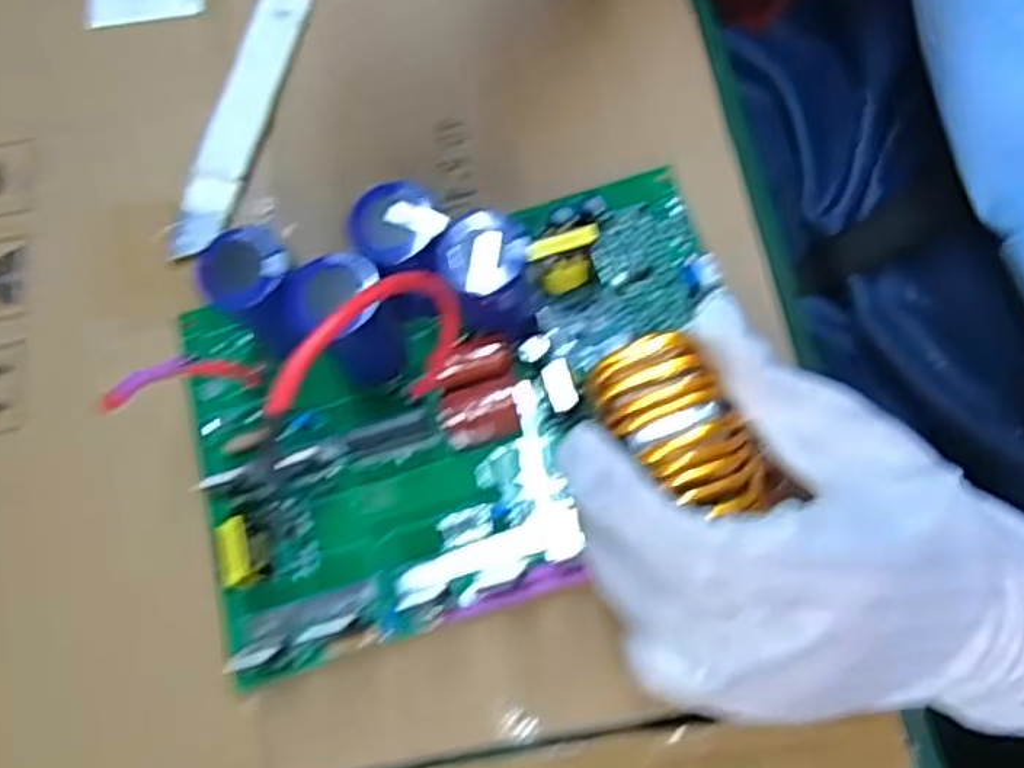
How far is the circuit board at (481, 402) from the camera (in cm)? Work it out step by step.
Endpoints: (102, 407), (689, 217)
Real size: about 19.9 cm
Size in pixels = sqrt((689 - 102)^2 + (407 - 217)^2) = 617 px
Focal length: about 830 px
Depth = focal length * real size / size in pixels = 830 * 19.9 / 617 = 26.8 cm
